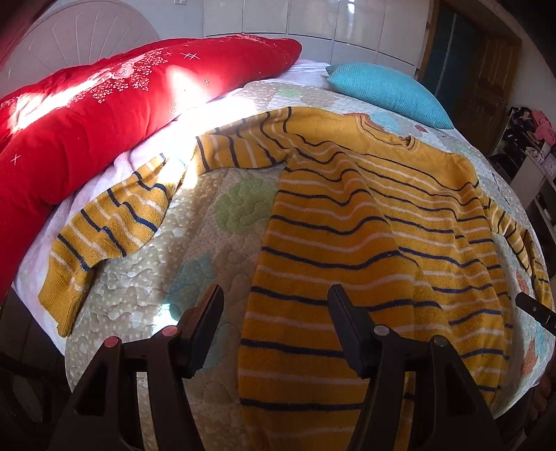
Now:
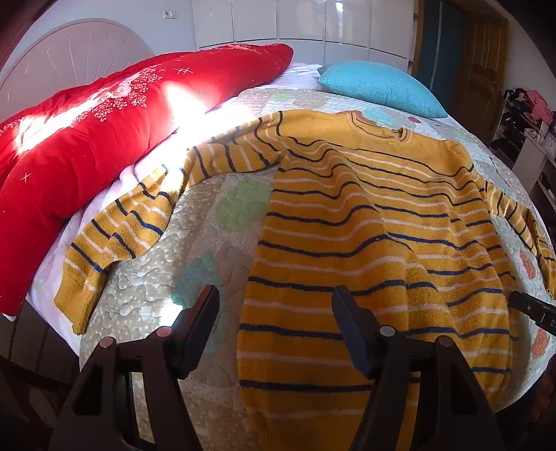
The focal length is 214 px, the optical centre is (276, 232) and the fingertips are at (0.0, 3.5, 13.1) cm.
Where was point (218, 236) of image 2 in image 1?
[217, 237]
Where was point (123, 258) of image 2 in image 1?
[113, 256]
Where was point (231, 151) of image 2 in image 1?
[236, 145]
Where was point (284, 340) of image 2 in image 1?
[289, 359]
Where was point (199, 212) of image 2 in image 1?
[198, 209]
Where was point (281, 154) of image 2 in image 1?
[289, 153]
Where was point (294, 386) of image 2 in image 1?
[298, 406]
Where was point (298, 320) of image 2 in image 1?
[303, 336]
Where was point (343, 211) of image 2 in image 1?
[351, 219]
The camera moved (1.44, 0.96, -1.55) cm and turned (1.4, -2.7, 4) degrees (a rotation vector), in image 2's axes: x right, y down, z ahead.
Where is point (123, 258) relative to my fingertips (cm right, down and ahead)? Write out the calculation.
Match in image 1: (113, 256)
Lens distortion: too large to triangulate
Depth by eye ≈ 17.2 cm
Right of the camera ≈ -15.1 cm
Down from the camera ≈ 2.6 cm
Offset = (right, down, depth) - fingertips = (-15.1, 2.6, 17.2) - (0.0, 3.5, 13.1) = (-15.1, -0.9, 4.1) cm
Is that point where the fingertips would close? no
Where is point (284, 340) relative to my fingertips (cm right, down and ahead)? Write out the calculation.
Match in image 1: (289, 359)
Lens distortion: noticeable, but triangulation still works here
Corrected for the turn = (289, 359) rotated by (-1.4, 2.7, -4) degrees = (309, 365)
Parallax in x = 309 - 284 = 25 px
Pixels from centre = 309 - 276 = 33 px
Depth = (focal length × move right - pixels from centre × move ahead) / parallax = (214 × 1.44 - 33 × (-1.55)) / 25 = (308.16 - (-51.15)) / 25 = 359.31 / 25 = 14.4 cm
Right of the camera ≈ 0.6 cm
Down from the camera ≈ 8.0 cm
Offset = (right, down, depth) - fingertips = (0.6, 8.0, 14.4) - (0.0, 3.5, 13.1) = (0.6, 4.5, 1.3) cm
Is that point where the fingertips would close? no
